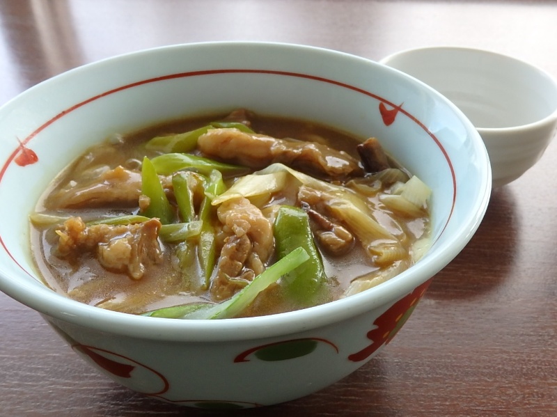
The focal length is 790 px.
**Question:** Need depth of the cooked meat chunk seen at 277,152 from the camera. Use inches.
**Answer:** Approx. 12.8 in.

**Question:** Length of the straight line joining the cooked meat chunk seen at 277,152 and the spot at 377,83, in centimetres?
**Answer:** Approx. 4.9 cm.

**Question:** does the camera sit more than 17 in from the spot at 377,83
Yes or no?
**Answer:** No.

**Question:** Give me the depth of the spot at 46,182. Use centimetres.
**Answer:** Approx. 30.9 cm.

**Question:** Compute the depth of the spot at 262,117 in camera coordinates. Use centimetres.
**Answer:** Approx. 35.9 cm.

